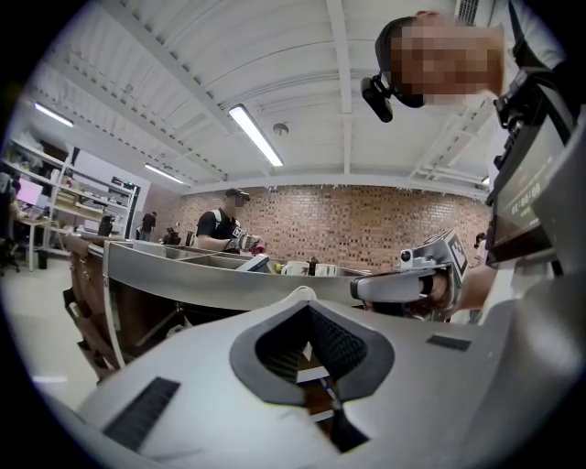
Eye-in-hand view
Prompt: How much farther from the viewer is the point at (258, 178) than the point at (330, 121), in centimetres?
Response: 142 centimetres

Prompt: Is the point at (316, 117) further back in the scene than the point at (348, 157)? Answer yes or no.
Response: no

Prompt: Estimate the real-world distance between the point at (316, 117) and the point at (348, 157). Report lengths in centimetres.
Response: 78 centimetres

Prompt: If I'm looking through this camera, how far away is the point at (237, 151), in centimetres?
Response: 222 centimetres

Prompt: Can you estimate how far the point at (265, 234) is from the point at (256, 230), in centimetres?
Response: 21 centimetres

